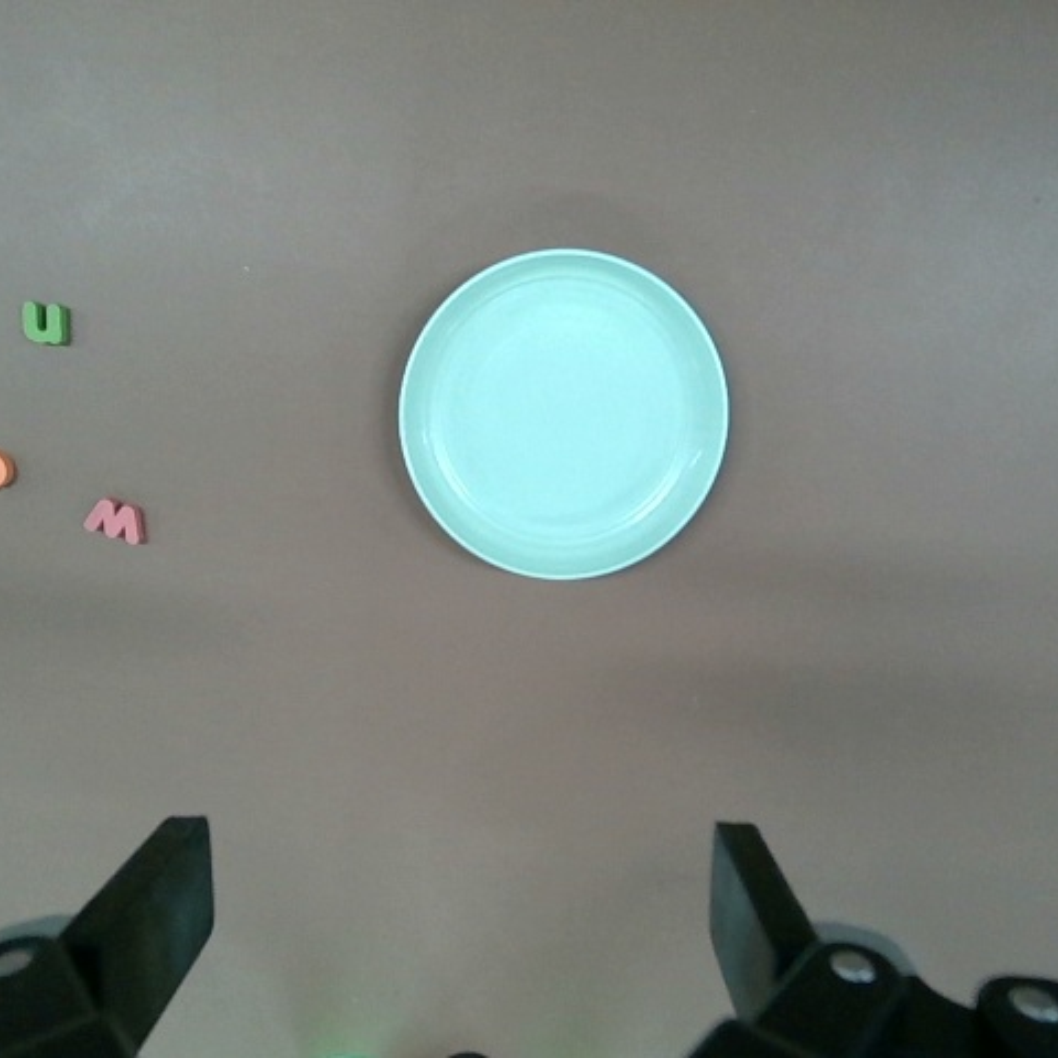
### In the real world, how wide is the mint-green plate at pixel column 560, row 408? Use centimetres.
Roughly 19.7 centimetres.

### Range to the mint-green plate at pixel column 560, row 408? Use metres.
0.533 metres.

